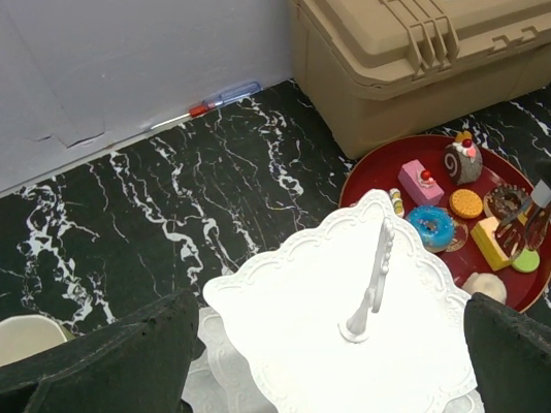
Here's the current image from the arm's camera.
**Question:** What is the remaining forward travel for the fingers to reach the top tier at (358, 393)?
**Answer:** That'd be 1.9 cm.

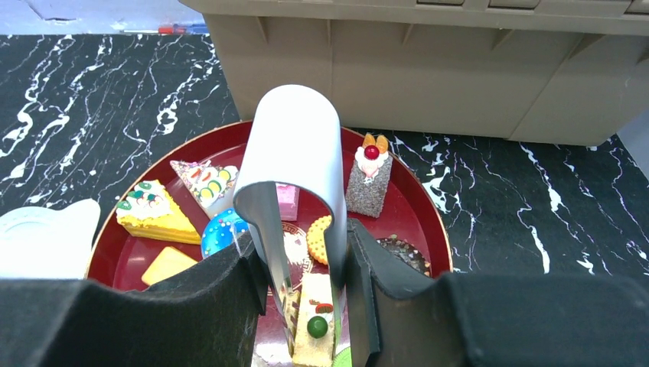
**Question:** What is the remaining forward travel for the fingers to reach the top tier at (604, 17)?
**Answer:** That'd be 14.8 cm.

